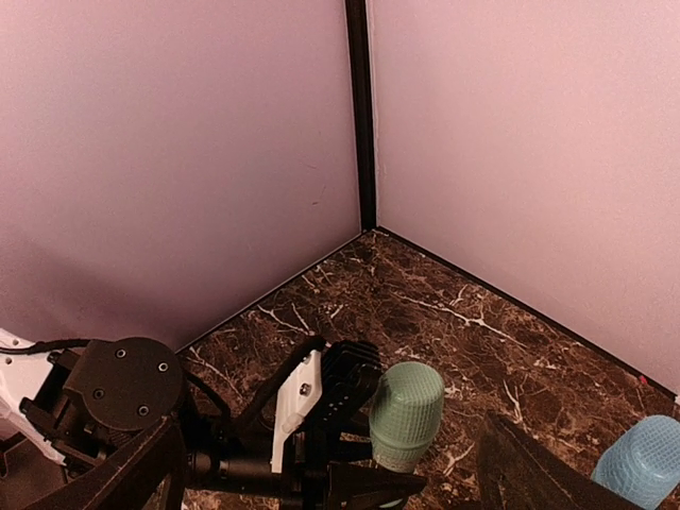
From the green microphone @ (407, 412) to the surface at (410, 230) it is 69.4 cm.
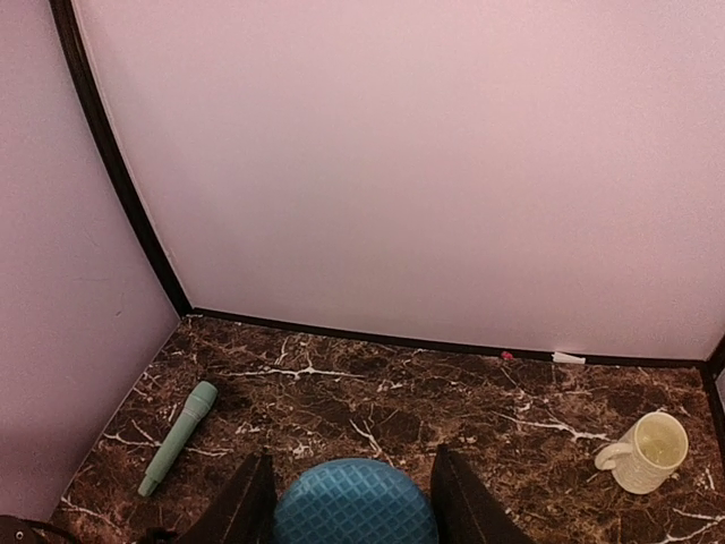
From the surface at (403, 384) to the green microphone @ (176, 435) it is 39.5 cm.
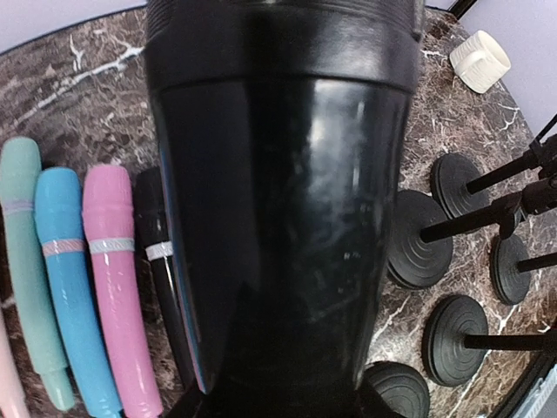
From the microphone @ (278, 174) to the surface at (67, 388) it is 25.2 cm.
